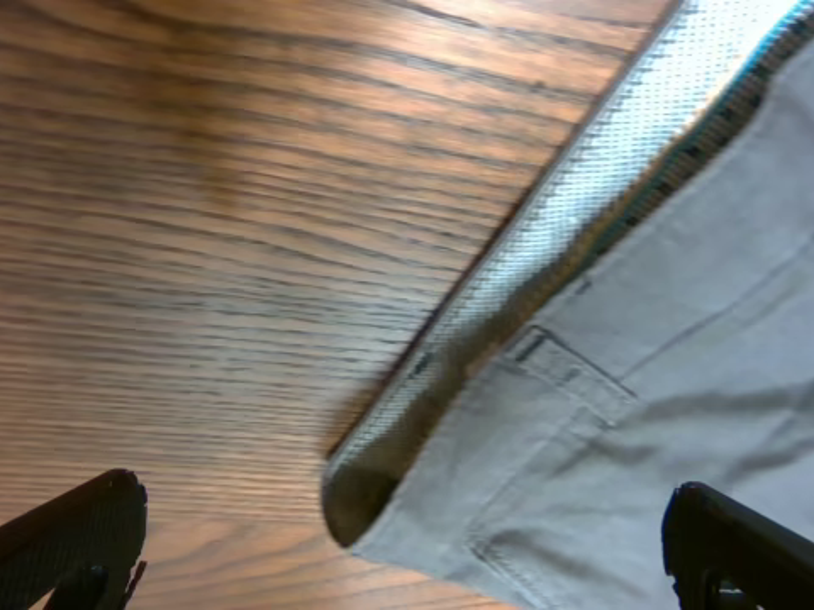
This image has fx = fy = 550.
**Question:** I want to know how far the grey shorts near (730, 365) is from the camera. In cm, please.
**Answer:** 14.9

**Question:** Does aligning the hand with the grey shorts involve moving right? (Y/N)
**Answer:** Y.

